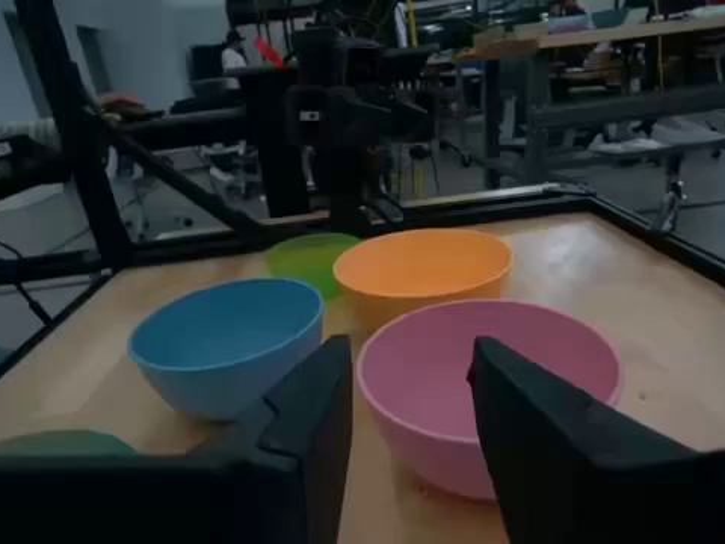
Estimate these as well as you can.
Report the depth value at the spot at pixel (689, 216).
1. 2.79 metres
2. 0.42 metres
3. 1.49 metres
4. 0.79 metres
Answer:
1.
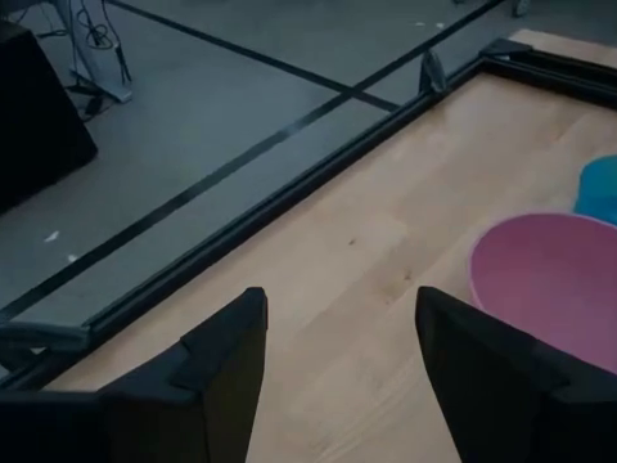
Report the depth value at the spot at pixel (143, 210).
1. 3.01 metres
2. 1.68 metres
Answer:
2.
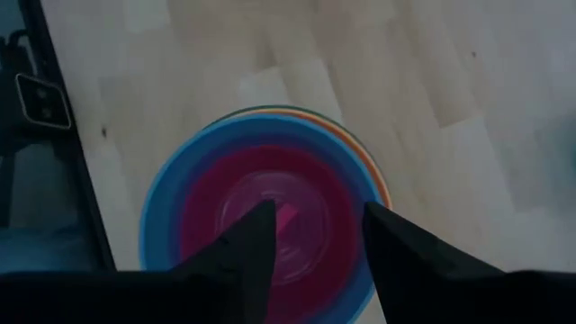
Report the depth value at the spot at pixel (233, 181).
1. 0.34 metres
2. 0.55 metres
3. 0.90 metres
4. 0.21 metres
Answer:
4.
